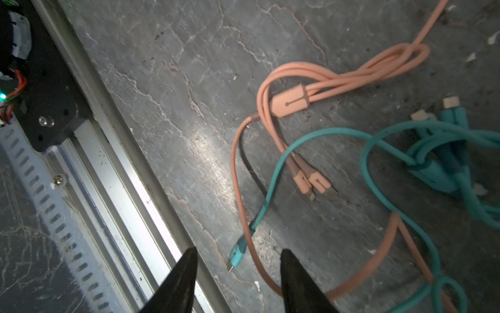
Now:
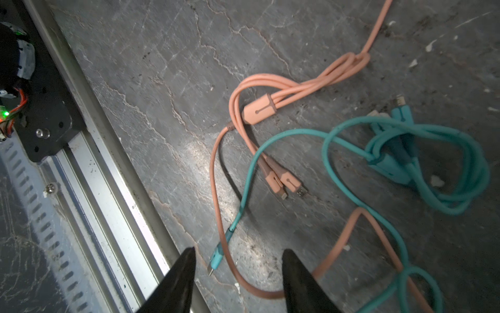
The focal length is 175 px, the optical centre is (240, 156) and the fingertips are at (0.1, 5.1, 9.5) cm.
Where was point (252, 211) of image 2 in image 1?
[275, 212]
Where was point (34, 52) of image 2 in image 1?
[29, 27]
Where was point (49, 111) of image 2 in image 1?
[51, 97]
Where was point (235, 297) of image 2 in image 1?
[254, 294]
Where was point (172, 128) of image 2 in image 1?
[190, 121]
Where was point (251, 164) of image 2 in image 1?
[278, 164]
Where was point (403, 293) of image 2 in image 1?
[438, 305]
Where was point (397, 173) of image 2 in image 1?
[441, 180]
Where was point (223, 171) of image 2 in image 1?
[246, 169]
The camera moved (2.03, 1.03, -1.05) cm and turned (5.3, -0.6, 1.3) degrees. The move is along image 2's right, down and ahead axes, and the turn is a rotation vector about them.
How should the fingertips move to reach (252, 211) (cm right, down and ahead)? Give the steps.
Match in image 1: (275, 212)
Lens distortion: small
With the camera's turn undone = (275, 212) rotated by (-5.3, 0.6, -1.3) degrees = (280, 230)
Disparity in x = 280 - 252 = 28 px
Pixels from centre = 280 - 240 = 40 px
Depth = (focal length · move right - pixels from centre · move ahead) / disparity = (175 · 2.03 - 40 · (-1.05)) / 28 = (355.25 - (-42)) / 28 = 397.25 / 28 = 14.2 cm
Right of the camera ≈ 0.9 cm
Down from the camera ≈ 4.1 cm
From the fingertips = (right, down, depth) - fingertips = (0.9, 4.1, 14.2) - (0.1, 5.1, 9.5) = (0.8, -1.0, 4.7) cm
Would the fingertips close on that exact spot? no
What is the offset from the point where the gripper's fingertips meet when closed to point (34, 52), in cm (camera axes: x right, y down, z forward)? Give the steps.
Match in image 1: (29, 27)
Lens distortion: small
With the camera's turn undone = (29, 27) rotated by (-5.3, 0.6, -1.3) degrees = (43, 56)
Disparity in x = 43 - 34 = 9 px, too small to triangulate
Depth by eye ≈ 17.6 cm
Right of the camera ≈ -20.8 cm
Down from the camera ≈ -9.8 cm
From the fingertips = (right, down, depth) - fingertips = (-20.8, -9.8, 17.6) - (0.1, 5.1, 9.5) = (-20.9, -14.9, 8.1) cm
Would the fingertips close on that exact spot? no
